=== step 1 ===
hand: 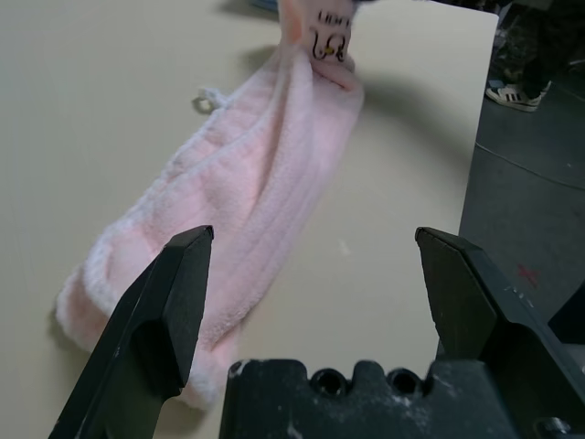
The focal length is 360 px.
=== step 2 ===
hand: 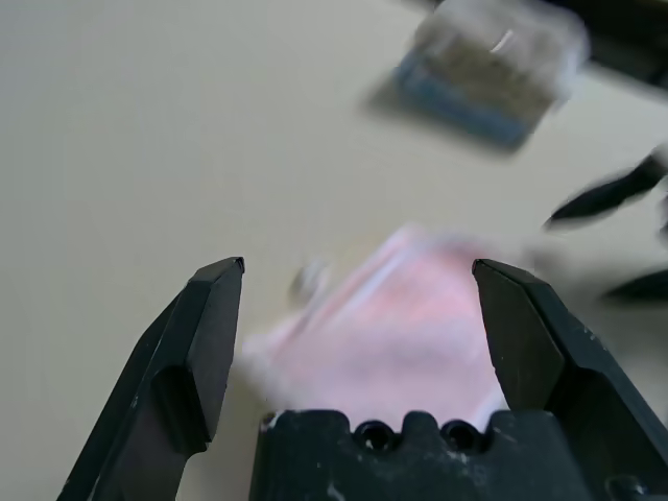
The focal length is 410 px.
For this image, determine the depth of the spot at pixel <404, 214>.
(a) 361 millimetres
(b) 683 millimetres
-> a
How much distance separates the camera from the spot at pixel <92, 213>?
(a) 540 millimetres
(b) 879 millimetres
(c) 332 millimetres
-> c
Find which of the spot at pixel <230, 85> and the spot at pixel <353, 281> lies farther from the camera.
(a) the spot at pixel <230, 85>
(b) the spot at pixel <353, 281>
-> a
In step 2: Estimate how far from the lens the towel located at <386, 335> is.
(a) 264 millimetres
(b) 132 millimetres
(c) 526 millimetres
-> a
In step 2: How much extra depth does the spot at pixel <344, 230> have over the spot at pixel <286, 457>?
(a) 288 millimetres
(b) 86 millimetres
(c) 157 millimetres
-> a
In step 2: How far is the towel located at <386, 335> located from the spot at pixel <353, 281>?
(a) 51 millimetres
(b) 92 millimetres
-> a
